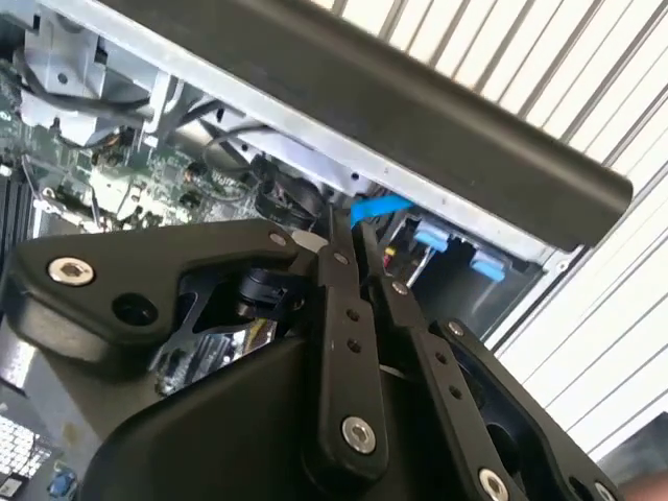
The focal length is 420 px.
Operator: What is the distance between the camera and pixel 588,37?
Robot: approximately 0.276 m
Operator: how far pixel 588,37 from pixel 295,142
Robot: approximately 0.212 m
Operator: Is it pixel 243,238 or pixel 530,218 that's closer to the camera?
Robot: pixel 243,238
